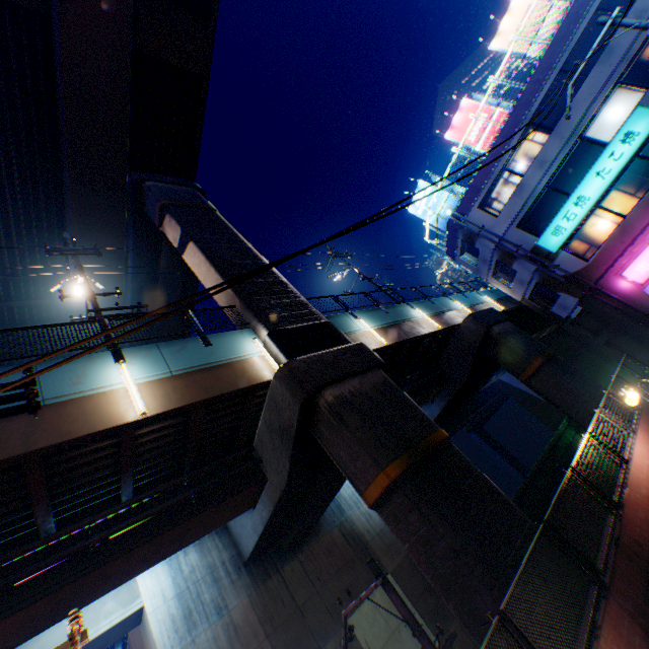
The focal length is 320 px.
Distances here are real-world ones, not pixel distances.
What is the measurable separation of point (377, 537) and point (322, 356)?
1164cm

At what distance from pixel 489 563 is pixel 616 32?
25.4 metres

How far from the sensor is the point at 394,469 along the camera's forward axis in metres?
8.38

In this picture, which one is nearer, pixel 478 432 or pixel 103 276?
pixel 103 276

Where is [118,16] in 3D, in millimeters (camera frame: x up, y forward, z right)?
(13063, 13773, -8759)

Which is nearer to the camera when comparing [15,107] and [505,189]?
[15,107]

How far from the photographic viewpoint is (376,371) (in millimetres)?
11500

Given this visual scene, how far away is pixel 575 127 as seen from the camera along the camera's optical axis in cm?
1853

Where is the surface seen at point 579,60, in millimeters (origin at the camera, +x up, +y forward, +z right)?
(15073, 18516, 14552)

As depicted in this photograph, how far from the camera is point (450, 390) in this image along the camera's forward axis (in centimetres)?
2069

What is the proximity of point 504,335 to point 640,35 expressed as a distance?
16248 millimetres

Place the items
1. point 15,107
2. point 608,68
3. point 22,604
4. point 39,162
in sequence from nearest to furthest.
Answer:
1. point 22,604
2. point 15,107
3. point 39,162
4. point 608,68

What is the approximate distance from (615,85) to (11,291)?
35.6m

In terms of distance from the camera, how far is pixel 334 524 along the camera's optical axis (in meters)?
16.3

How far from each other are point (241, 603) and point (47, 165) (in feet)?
72.8

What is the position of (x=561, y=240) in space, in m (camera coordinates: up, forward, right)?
(5.06, 19.62, 14.32)

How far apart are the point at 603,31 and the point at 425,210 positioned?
55.7 ft

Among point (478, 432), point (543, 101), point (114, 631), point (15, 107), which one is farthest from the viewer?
point (478, 432)

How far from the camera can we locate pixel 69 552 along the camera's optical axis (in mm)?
7832

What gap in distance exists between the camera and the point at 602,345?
67.5 feet

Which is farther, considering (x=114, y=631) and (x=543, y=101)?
(x=543, y=101)

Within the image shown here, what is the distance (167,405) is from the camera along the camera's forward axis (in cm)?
841

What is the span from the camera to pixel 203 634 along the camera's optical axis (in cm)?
1163
